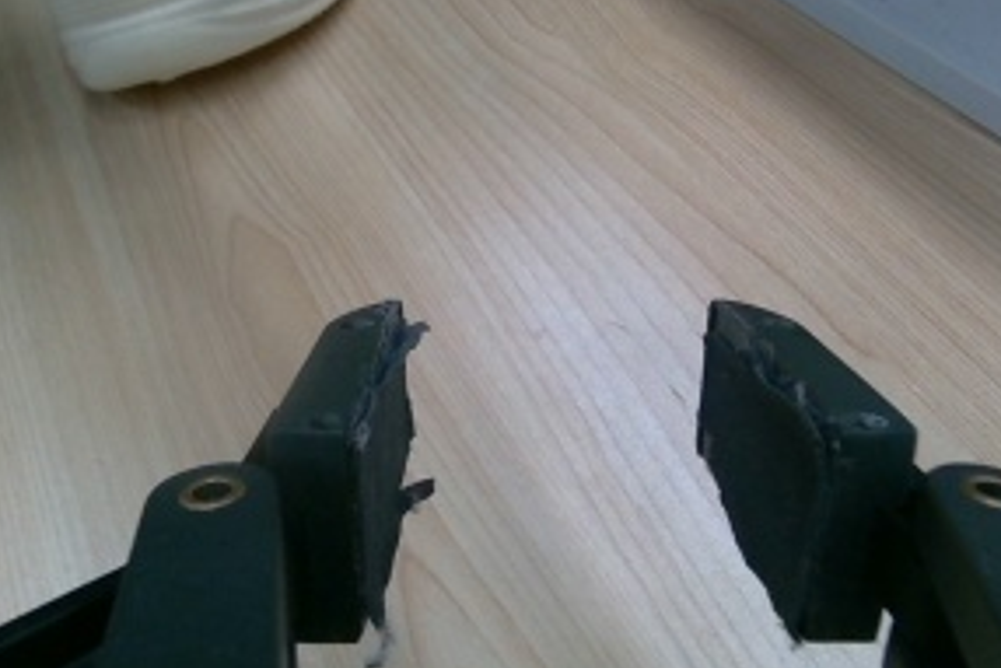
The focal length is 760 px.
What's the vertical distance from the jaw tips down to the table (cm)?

8.5

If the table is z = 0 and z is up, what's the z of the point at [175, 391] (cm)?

0.0

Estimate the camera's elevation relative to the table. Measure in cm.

18.6

